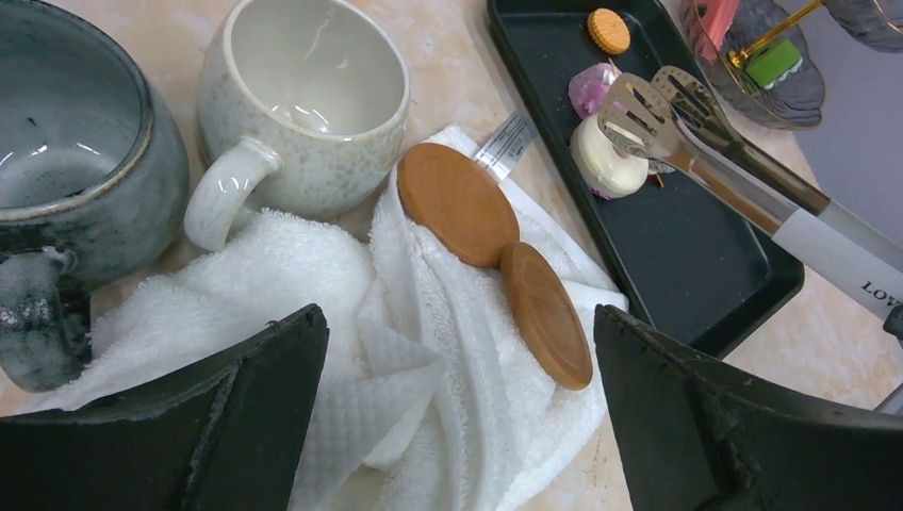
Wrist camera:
If the orange biscuit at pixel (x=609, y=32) and the white mug traded places in a tray, with the orange biscuit moving to where the white mug is, which way in the image would the orange biscuit move, left or right? Return JSON.
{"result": "left"}

Sweeping your eyes across the image from right to left, which do you reach first, the orange biscuit or the white mug? Return JSON.
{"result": "the orange biscuit"}

Sliding the camera sideways to centre the pink sweet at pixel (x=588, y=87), which way should it move, right or left? Return JSON.
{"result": "right"}

Suppose the pink sweet were placed in the white mug's spot. Would it appear smaller in the camera image than it does now? Return JSON.
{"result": "no"}

If this photo were flipped vertically, would the pink sweet appear on the right or left side of the gripper? Return JSON.
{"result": "right"}

